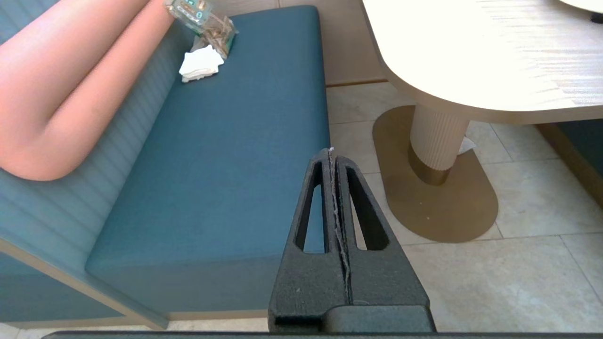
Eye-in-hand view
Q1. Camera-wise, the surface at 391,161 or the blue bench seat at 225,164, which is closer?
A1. the blue bench seat at 225,164

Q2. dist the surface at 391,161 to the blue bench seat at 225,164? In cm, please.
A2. 77.9 cm

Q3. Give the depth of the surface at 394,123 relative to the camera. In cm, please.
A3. 142.5 cm

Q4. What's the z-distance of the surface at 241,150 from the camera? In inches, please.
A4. 30.5 in

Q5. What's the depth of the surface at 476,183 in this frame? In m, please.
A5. 1.159 m

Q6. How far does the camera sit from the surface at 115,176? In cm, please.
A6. 73.6 cm

